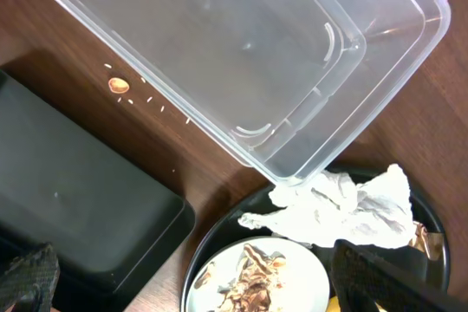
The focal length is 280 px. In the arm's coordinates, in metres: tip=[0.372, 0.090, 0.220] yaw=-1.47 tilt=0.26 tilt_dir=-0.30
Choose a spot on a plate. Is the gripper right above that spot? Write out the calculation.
Plate: pixel (306, 295)
Going straight down, the gripper lands at: (175, 142)
Gap right in the image ≈ 0.170 m
Gap up in the image ≈ -0.203 m
Image right, in the arm's axes = (cos(yaw), sin(yaw)) = (cos(-1.47), sin(-1.47)) = (0.101, -0.995)
Image up, in the arm's axes = (-sin(yaw), cos(yaw)) = (0.995, 0.101)
Move = gap right × image right + gap up × image up = 0.170 × (0.101, -0.995) + (-0.203) × (0.995, 0.101) = (-0.185, -0.190) m
Target = tip + move = (0.372, 0.090) + (-0.185, -0.190) = (0.187, -0.100) m
Length of the move = √((-0.185)² + (-0.190)²) = 0.265 m
Lined up (within 0.02 m)? 0.265 ≥ 0.02, so no
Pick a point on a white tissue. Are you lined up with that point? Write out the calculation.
White tissue: pixel (337, 209)
Going straight down, the gripper lands at: (175, 142)
Gap right in the image ≈ 0.182 m
Gap up in the image ≈ -0.071 m
Image right, in the arm's axes = (cos(yaw), sin(yaw)) = (cos(-1.47), sin(-1.47)) = (0.101, -0.995)
Image up, in the arm's axes = (-sin(yaw), cos(yaw)) = (0.995, 0.101)
Move = gap right × image right + gap up × image up = 0.182 × (0.101, -0.995) + (-0.071) × (0.995, 0.101) = (-0.052, -0.188) m
Target = tip + move = (0.372, 0.090) + (-0.052, -0.188) = (0.320, -0.098) m
Length of the move = √((-0.052)² + (-0.188)²) = 0.195 m
Lined up (within 0.02 m)? 0.195 ≥ 0.02, so no
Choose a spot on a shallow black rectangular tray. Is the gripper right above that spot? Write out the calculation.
Shallow black rectangular tray: pixel (27, 185)
Going straight down, the gripper lands at: (175, 142)
Gap right in the image ≈ -0.166 m
Gap up in the image ≈ -0.047 m
Image right, in the arm's axes = (cos(yaw), sin(yaw)) = (cos(-1.47), sin(-1.47)) = (0.101, -0.995)
Image up, in the arm's axes = (-sin(yaw), cos(yaw)) = (0.995, 0.101)
Move = gap right × image right + gap up × image up = -0.166 × (0.101, -0.995) + (-0.047) × (0.995, 0.101) = (-0.064, 0.160) m
Target = tip + move = (0.372, 0.090) + (-0.064, 0.160) = (0.308, 0.250) m
Length of the move = √((-0.064)² + 0.160²) = 0.172 m
Lined up (within 0.02 m)? 0.172 ≥ 0.02, so no
